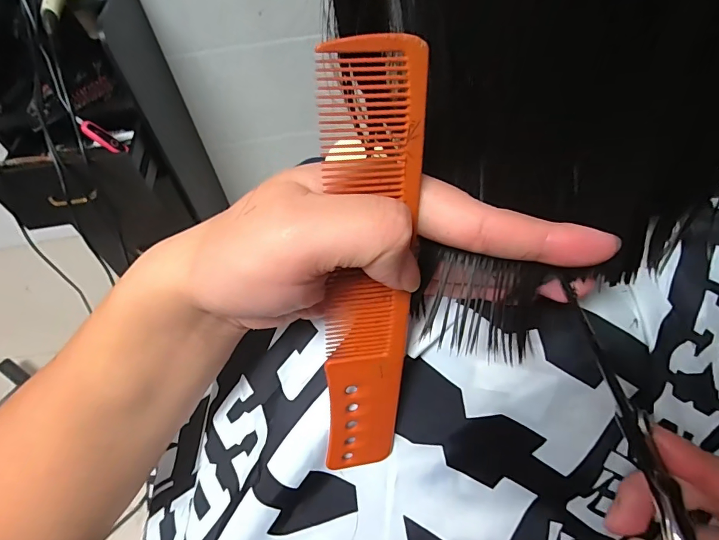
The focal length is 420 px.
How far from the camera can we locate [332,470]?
0.204m

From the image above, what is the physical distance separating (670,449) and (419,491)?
11.1cm

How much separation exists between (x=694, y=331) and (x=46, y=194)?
110.4cm

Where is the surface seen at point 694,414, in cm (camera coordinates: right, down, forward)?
(15.5, 6.6, 19.3)

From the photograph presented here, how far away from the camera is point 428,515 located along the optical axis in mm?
213

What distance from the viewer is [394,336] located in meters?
0.171

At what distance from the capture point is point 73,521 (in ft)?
0.716

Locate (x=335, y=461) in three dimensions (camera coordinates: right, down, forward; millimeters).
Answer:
(-11, 92, 202)

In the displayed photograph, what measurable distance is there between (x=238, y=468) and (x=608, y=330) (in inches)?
7.65

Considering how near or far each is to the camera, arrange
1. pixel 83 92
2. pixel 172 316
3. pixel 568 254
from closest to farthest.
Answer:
pixel 568 254 → pixel 172 316 → pixel 83 92

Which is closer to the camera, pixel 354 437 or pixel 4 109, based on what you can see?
pixel 354 437

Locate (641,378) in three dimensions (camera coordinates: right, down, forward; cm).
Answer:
(12.6, 4.8, 18.6)

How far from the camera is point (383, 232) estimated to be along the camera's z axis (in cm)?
12.1

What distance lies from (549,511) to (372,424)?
107 millimetres

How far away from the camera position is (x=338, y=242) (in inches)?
4.77

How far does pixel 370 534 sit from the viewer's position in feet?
0.696

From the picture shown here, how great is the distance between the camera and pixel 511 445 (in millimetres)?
203

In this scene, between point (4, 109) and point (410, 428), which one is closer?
point (410, 428)

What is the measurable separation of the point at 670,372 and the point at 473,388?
88 millimetres

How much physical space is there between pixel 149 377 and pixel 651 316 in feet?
0.731

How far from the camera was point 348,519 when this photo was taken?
212 millimetres

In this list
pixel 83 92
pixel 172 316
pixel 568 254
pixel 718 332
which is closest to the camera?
pixel 568 254
